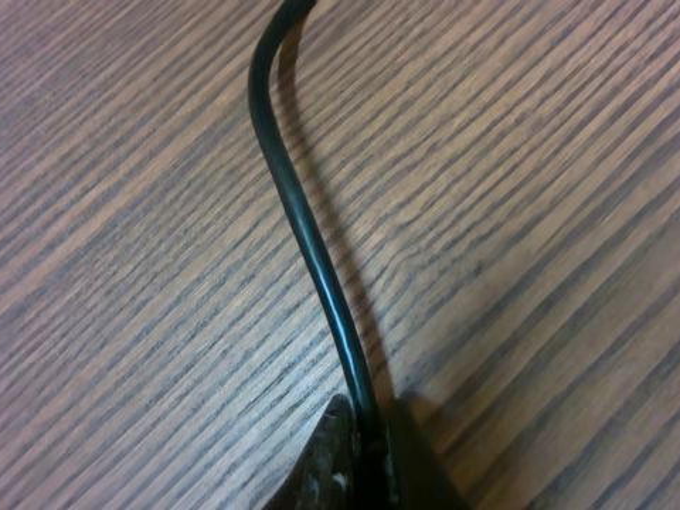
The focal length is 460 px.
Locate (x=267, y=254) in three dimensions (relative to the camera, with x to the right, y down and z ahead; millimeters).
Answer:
(-18, 0, 115)

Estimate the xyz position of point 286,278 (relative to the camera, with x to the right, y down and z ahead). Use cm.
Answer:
(-1.2, 0.6, 11.3)

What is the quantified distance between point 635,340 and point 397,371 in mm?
52

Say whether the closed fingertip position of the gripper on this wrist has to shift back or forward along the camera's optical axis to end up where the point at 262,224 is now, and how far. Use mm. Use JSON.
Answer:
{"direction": "forward", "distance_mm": 23}

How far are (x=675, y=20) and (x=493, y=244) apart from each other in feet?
0.26

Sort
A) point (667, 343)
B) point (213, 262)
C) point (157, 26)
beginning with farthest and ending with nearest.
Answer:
point (157, 26)
point (213, 262)
point (667, 343)

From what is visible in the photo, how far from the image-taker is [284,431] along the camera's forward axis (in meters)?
0.10

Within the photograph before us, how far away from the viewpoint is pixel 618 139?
0.11 meters

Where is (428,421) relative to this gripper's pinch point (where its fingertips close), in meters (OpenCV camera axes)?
(0.011, 0.002, 0.004)

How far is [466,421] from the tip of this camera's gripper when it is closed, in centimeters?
1.9

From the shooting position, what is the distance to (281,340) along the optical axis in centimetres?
10.9

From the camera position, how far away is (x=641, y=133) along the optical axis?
0.11 meters

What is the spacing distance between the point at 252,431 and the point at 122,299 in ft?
0.15

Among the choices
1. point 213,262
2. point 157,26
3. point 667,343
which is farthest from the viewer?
point 157,26

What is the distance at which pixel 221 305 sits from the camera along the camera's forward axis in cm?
11.4

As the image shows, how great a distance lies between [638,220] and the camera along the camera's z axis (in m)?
0.10

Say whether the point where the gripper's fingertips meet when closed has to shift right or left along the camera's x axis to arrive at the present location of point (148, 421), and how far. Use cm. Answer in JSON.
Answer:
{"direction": "left", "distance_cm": 5.2}

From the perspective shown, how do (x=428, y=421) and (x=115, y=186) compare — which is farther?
(x=115, y=186)

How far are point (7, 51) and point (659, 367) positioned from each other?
0.20 m

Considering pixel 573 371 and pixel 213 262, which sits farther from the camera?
pixel 213 262

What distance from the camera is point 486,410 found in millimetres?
96

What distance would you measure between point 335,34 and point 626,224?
0.09 m

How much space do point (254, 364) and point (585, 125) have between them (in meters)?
0.10

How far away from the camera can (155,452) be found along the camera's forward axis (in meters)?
0.11

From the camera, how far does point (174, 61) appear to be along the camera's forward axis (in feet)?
0.45

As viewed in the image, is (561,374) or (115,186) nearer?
(561,374)

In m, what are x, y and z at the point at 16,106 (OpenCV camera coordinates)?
(-0.094, -0.043, 0.142)
